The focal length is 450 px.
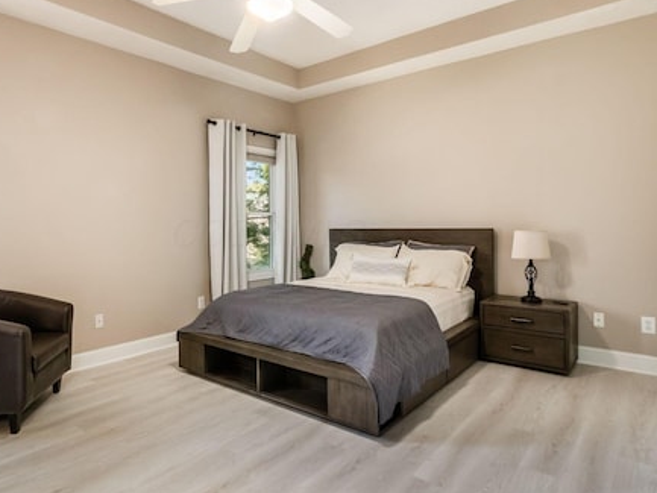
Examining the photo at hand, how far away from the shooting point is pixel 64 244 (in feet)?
11.0

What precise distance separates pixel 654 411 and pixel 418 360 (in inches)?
56.7

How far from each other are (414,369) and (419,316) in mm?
411

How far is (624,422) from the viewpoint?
290cm

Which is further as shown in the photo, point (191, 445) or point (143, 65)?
point (143, 65)

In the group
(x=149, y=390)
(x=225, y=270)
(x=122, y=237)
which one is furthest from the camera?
(x=225, y=270)

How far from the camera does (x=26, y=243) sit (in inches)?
123

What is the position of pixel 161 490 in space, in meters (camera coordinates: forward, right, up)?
(1.99, -0.76, -1.09)

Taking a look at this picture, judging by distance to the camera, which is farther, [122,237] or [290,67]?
[290,67]

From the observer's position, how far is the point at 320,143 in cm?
543

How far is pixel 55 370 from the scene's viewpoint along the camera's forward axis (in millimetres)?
2782

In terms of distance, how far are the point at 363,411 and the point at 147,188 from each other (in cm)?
272

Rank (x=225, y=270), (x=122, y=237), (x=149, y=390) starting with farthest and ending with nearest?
(x=225, y=270) > (x=122, y=237) > (x=149, y=390)

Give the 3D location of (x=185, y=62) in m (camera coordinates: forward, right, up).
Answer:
(4.07, -1.35, 1.73)

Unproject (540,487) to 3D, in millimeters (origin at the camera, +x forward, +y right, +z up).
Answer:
(2186, 917, -1061)

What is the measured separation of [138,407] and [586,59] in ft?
14.0

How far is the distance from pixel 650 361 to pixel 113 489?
12.5 feet

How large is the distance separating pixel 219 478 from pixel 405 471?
889 mm

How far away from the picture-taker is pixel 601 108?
12.7ft

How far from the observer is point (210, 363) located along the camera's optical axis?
3462 mm

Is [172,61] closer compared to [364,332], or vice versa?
[364,332]

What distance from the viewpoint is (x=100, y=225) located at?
11.9 feet

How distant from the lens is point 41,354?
2.54 metres
